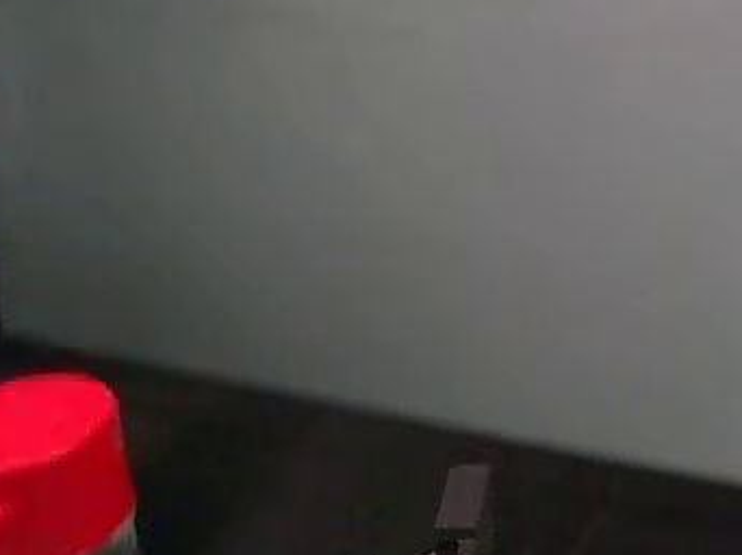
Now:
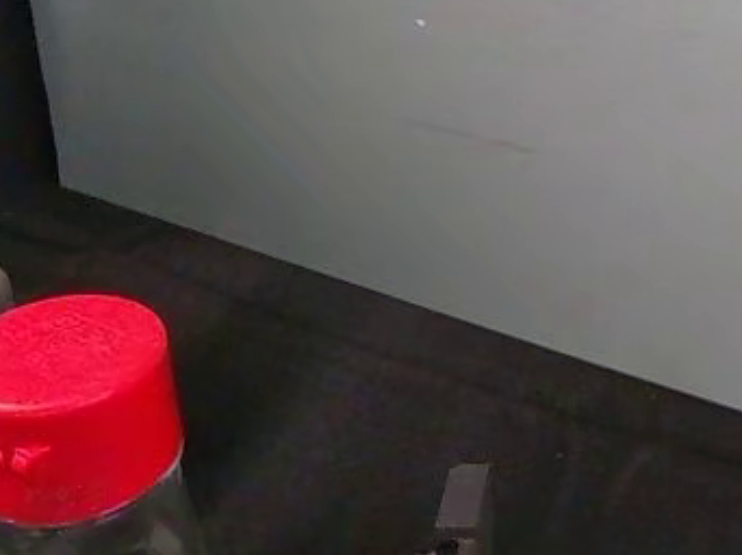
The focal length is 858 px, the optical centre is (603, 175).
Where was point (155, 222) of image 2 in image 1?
[105, 356]
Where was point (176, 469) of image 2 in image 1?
[131, 532]
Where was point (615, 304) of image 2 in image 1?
[575, 392]
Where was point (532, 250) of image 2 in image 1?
[488, 348]
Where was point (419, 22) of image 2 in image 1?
[356, 140]
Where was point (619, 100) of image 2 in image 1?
[554, 192]
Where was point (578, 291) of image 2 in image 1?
[538, 384]
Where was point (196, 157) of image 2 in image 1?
[145, 297]
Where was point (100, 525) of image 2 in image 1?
out of view
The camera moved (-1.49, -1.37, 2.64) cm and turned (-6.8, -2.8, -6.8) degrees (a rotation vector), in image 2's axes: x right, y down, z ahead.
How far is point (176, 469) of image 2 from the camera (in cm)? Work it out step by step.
In image 1: (131, 532)
Lens distortion: small
Without the rotation = (131, 532) rotated by (6.8, 2.8, 6.8) degrees = (170, 359)
Shift in y = 359 - 469 = -110 px
Pixels from centre = 359 - 175 = 184 px
Depth = (focal length * move down - pixels from centre * move ahead) / shift = (858 * (-1.37) - 184 * 2.64) / (-110) = (-1175.46 - 485.76) / (-110) = -1661.22 / (-110) = 15.1 cm
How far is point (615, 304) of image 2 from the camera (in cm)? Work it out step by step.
In image 1: (575, 392)
Lens distortion: small
Without the rotation = (575, 392) rotated by (6.8, 2.8, 6.8) degrees = (598, 284)
Shift in y = 284 - 304 = -20 px
Pixels from centre = 284 - 175 = 109 px
Depth = (focal length * move down - pixels from centre * move ahead) / shift = (858 * (-1.37) - 109 * 2.64) / (-20) = (-1175.46 - 287.76) / (-20) = -1463.22 / (-20) = 73.2 cm
